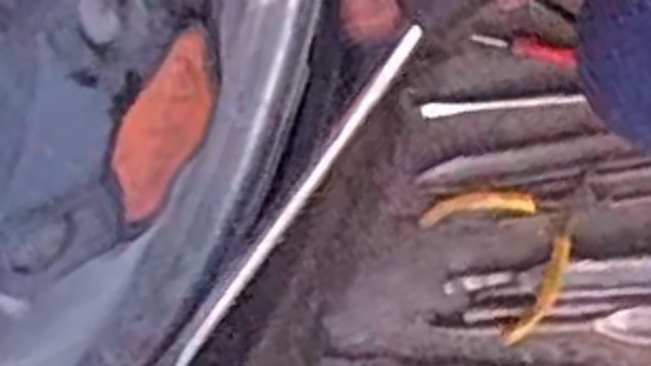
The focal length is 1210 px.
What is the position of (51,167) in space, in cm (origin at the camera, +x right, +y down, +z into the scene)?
(-7.6, -0.5, 34.8)

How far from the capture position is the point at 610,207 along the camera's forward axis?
2.089 feet

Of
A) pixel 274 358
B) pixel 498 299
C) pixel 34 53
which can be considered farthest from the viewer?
pixel 498 299

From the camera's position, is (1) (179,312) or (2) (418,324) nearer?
(1) (179,312)

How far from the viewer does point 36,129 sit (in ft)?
1.125

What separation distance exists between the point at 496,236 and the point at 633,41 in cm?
19.5

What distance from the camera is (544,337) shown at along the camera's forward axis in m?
0.628

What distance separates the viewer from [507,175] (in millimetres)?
653

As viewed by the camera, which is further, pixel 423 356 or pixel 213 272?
pixel 423 356

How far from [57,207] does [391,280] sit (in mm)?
315

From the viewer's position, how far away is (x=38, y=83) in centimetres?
33.8

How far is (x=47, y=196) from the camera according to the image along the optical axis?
352mm

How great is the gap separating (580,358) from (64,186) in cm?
35.1

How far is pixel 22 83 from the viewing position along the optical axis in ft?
1.109

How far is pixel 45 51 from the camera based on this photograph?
1.097 ft

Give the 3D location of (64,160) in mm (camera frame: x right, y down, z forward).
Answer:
(-73, -6, 349)

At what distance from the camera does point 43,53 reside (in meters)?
0.334

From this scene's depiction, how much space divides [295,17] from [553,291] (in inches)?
8.05

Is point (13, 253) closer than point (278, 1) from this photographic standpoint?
Yes

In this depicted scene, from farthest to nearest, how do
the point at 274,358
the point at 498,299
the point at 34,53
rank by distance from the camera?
the point at 498,299
the point at 274,358
the point at 34,53

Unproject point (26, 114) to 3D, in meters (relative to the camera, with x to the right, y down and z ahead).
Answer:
(-0.082, -0.019, 0.342)

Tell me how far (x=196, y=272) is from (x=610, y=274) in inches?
8.96

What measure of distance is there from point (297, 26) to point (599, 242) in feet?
0.706
